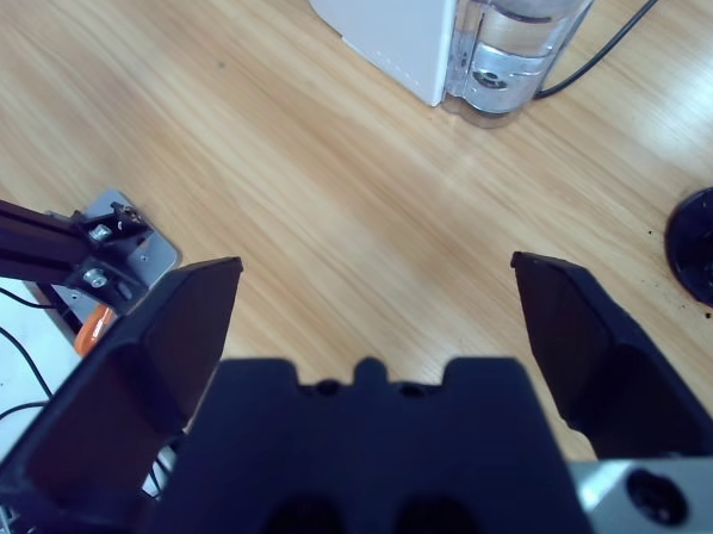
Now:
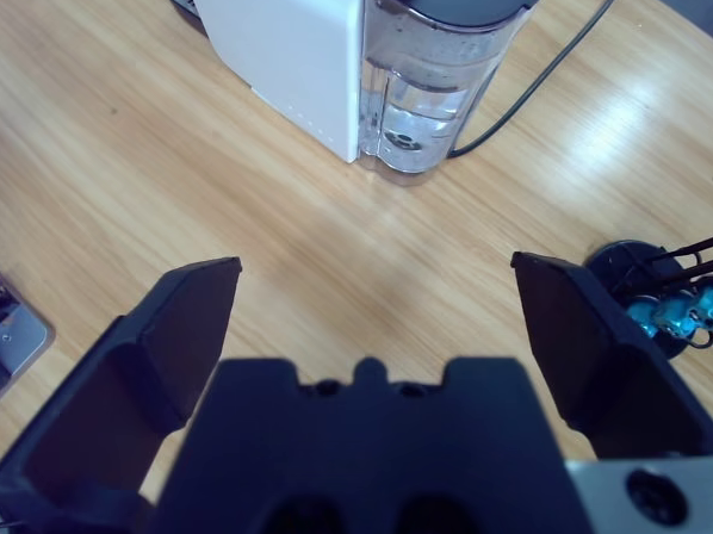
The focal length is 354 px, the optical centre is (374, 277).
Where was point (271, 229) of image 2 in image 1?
[358, 171]
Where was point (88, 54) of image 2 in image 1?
[197, 12]
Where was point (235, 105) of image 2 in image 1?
[327, 55]
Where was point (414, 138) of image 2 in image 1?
[500, 76]
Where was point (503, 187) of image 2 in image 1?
[592, 129]
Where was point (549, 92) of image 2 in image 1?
[647, 29]
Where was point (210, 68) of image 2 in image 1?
[304, 20]
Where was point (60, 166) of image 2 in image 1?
[179, 115]
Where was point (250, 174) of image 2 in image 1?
[340, 120]
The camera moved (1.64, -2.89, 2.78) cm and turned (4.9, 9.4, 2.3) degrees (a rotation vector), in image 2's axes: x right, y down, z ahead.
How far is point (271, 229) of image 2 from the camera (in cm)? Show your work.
Match in image 1: (358, 171)
Lens distortion: small
Corrected for the turn = (358, 171) rotated by (-4.9, -9.4, -2.3) degrees = (296, 203)
Disparity in y = 203 - 229 = -26 px
Pixels from centre = 203 - 277 = -74 px
Depth = (focal length * move down - pixels from centre * move ahead) / disparity = (354 * (-2.89) - (-74) * 2.78) / (-26) = (-1023.06 - (-205.72)) / (-26) = -817.34 / (-26) = 31.4 cm
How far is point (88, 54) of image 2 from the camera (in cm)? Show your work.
Match in image 1: (197, 12)
Lens distortion: too large to triangulate
Depth ≈ 34.2 cm
